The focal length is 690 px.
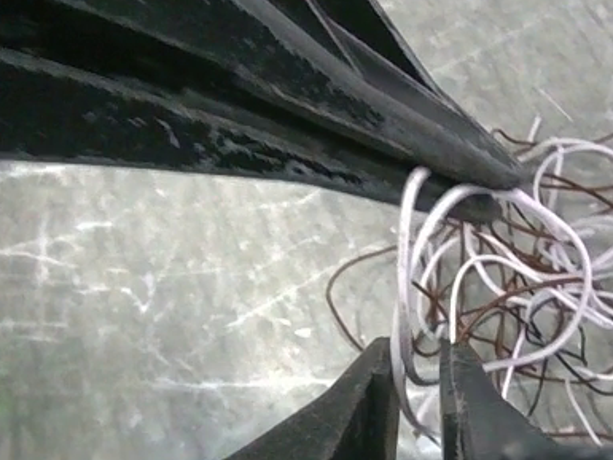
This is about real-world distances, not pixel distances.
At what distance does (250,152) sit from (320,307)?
257 millimetres

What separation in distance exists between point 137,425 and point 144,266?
9.4 centimetres

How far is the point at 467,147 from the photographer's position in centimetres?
12.5

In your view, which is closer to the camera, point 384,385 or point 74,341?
point 384,385

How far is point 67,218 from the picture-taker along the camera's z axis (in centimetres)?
47.9

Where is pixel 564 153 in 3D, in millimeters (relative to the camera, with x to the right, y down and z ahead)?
(132, -40, 341)

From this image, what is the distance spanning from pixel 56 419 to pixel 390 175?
0.354m

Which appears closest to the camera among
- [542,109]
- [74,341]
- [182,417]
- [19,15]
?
[19,15]

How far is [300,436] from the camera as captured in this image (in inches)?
3.54

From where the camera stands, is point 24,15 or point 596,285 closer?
point 24,15

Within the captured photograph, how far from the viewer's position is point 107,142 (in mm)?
117

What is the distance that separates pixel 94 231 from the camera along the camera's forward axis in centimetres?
46.4

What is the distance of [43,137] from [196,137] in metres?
0.022

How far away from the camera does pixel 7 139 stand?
112mm

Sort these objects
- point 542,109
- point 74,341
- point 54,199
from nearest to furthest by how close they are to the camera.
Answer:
point 542,109
point 74,341
point 54,199

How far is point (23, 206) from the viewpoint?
0.501 meters

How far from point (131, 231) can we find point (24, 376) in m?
0.105

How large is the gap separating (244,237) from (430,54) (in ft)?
0.495

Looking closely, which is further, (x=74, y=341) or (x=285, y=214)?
(x=74, y=341)

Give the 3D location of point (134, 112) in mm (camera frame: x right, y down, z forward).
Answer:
(-26, -18, 115)

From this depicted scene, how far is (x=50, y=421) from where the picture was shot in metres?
0.424

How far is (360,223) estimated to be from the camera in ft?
1.247

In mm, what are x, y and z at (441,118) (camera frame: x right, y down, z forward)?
(25, -21, 127)
